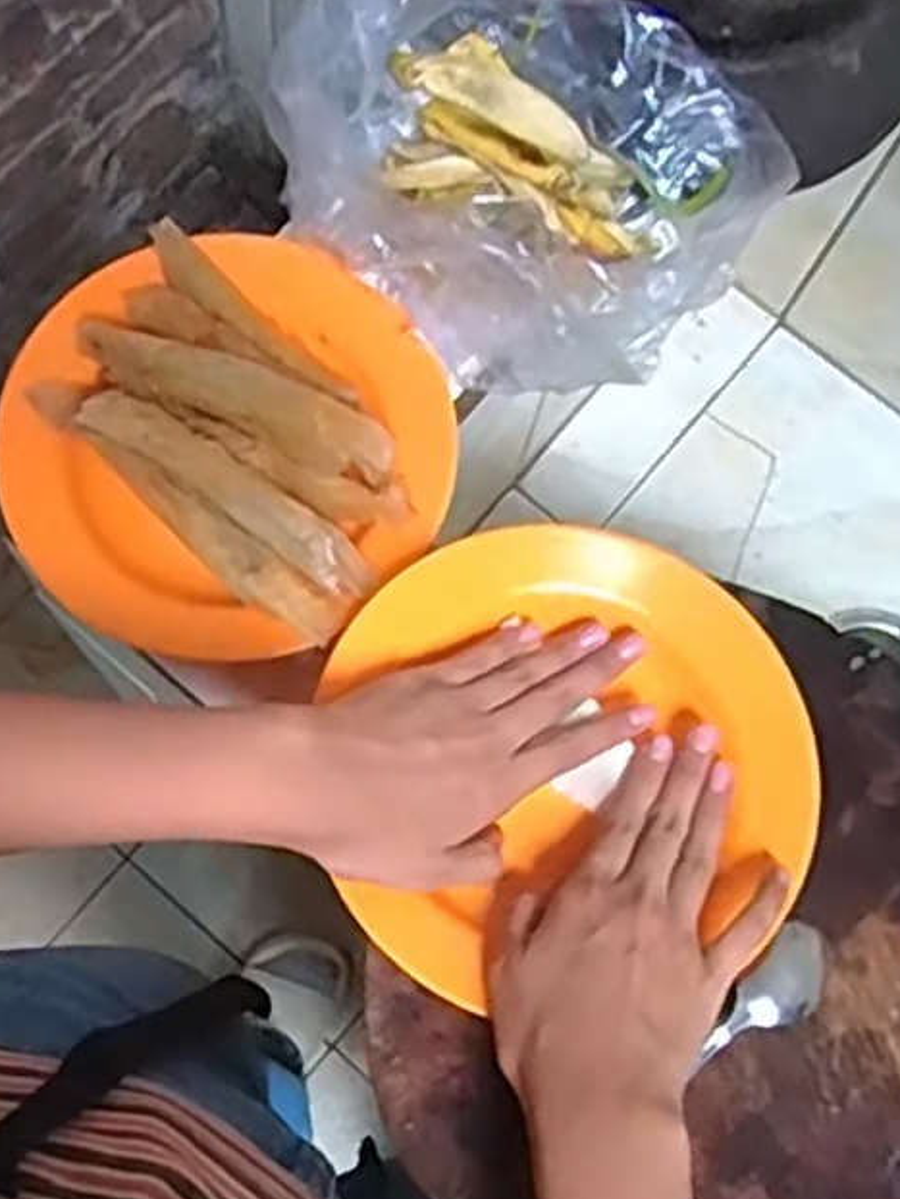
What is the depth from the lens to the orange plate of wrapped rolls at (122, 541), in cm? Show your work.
Edge pixels: (0, 453), (459, 453)
Physical size parallel to the image plane ≈ 21.9 cm
Size in pixels = 459 − 0 = 459 px
Focal length ≈ 1240 px
Depth = focal length × physical size / size in pixels = 1240 × 21.9 / 459 = 59.2 cm
